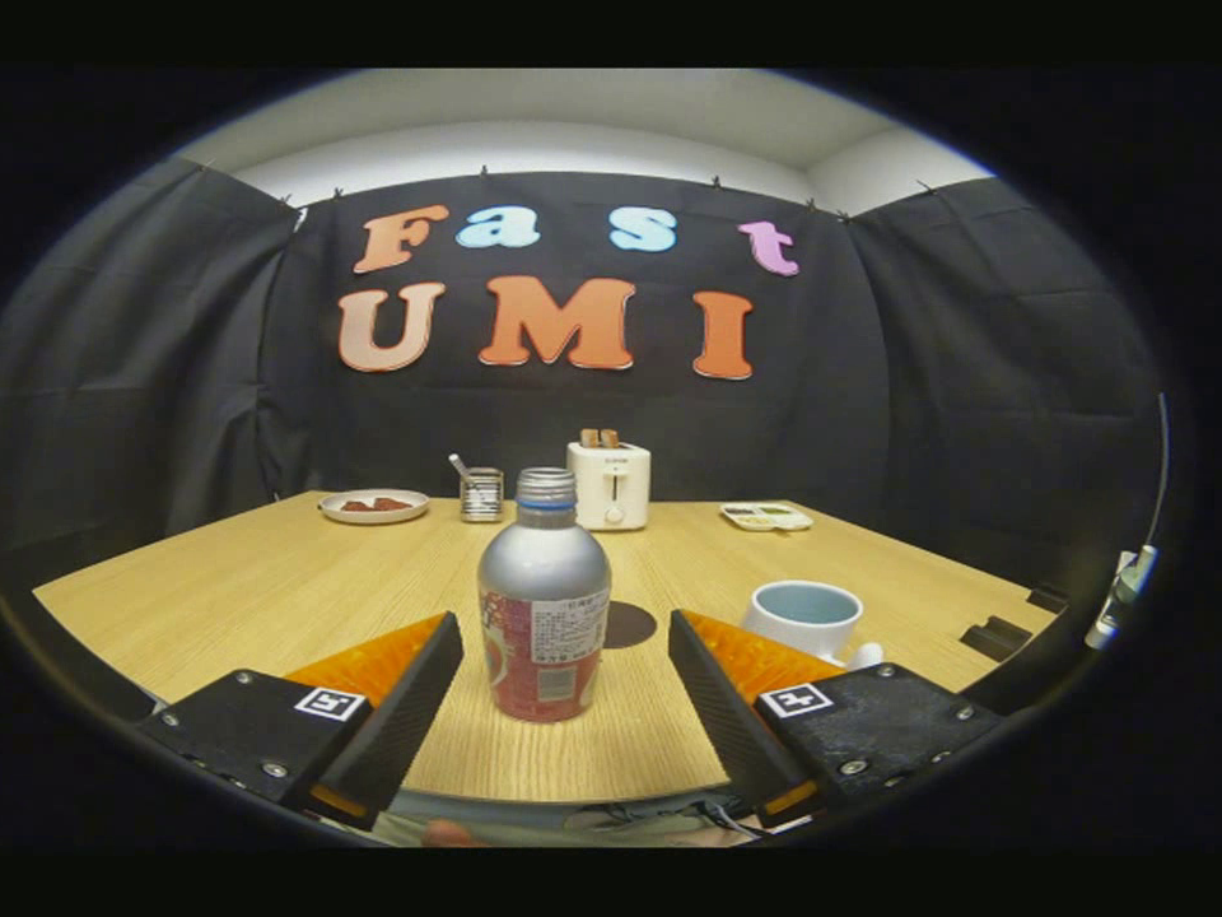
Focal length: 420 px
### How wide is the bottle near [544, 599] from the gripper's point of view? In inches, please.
Roughly 2.5 inches.

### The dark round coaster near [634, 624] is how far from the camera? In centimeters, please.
Estimated at 33.9 centimeters.

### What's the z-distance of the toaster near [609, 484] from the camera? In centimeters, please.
It's 62.9 centimeters away.

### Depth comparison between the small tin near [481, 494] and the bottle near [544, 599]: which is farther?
That would be the small tin.

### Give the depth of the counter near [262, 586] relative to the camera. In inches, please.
Maybe 13.9 inches.

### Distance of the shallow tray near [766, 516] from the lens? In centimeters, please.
Roughly 68.7 centimeters from the viewpoint.

